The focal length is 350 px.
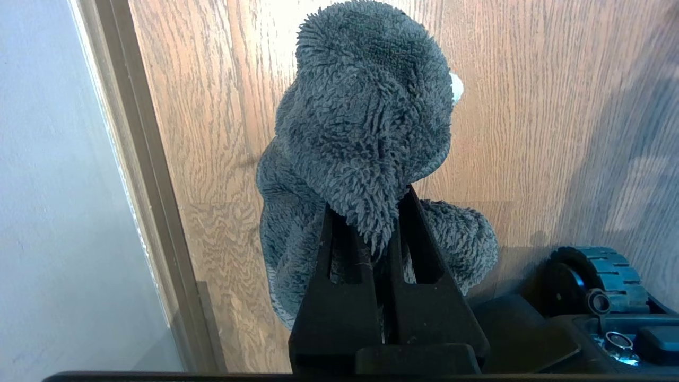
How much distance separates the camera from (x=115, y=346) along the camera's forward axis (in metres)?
0.445

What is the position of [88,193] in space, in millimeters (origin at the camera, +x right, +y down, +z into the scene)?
(-286, -2, 391)

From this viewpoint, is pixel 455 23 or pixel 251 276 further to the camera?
pixel 251 276

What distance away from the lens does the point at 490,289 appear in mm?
597

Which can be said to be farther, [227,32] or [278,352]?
[278,352]

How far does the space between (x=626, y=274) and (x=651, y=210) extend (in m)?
0.158

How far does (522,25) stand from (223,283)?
0.594m

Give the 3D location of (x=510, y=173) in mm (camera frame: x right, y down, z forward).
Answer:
(247, -32, 507)

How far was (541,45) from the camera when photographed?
434mm

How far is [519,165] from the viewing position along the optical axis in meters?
0.502

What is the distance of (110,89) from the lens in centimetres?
40.2

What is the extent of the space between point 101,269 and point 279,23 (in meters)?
0.370

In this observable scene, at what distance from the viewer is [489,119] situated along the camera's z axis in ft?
1.555

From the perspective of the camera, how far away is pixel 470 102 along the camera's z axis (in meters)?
0.465

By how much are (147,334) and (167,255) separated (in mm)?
117

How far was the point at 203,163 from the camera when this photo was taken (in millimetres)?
512

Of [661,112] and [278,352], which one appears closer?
[661,112]

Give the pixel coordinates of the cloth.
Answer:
(360, 133)
